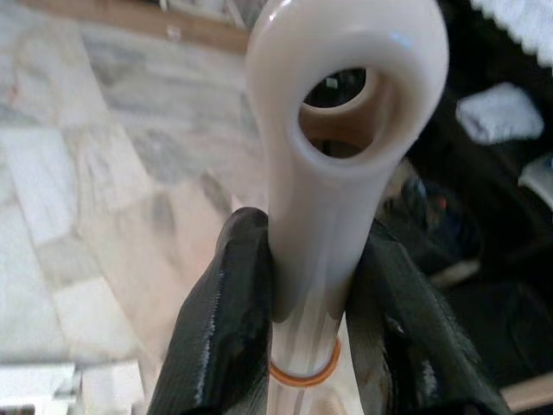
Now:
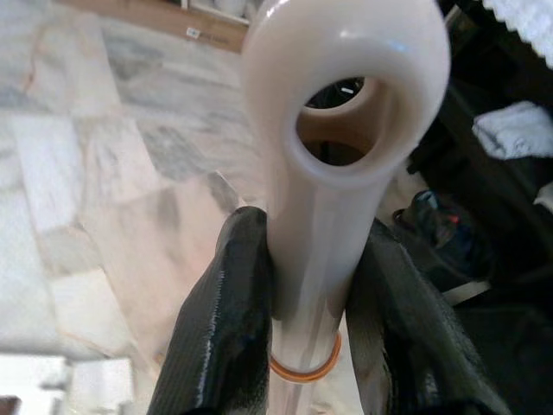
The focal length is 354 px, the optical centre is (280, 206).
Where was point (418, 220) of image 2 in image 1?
[408, 206]
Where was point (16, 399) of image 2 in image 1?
[32, 408]
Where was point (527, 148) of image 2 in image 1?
[509, 130]
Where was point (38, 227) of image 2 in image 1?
[36, 240]
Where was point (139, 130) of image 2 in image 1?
[128, 135]
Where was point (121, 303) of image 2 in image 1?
[124, 309]
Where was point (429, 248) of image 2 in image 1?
[420, 233]
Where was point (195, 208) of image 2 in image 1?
[190, 210]
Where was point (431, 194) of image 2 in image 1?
[419, 181]
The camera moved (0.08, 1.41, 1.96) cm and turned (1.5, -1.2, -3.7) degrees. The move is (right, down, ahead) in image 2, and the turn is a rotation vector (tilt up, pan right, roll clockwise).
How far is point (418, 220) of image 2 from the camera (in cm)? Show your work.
In image 1: (408, 206)
Lens distortion: small
With the camera's turn undone = (408, 206) rotated by (-1.5, 1.2, 3.7) degrees = (416, 224)
Disparity in y = 224 - 220 = 4 px, too small to triangulate
Depth: about 95.7 cm
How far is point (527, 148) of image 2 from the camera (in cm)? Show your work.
In image 1: (509, 130)
Lens distortion: small
With the camera's turn undone = (509, 130) rotated by (-1.5, 1.2, 3.7) degrees = (523, 154)
Disparity in y = 154 - 148 = 6 px, too small to triangulate
Depth: about 98.3 cm
